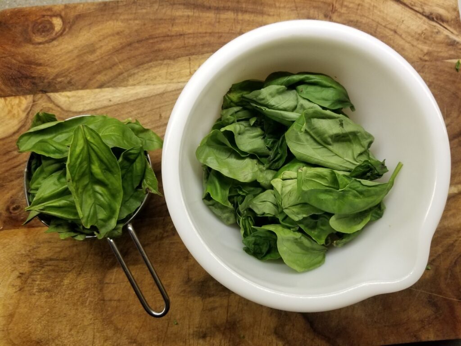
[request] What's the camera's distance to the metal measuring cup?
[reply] 18.0 inches
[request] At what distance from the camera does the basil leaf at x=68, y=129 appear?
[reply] 17.7 inches
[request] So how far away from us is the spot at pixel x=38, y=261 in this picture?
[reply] 19.6 inches
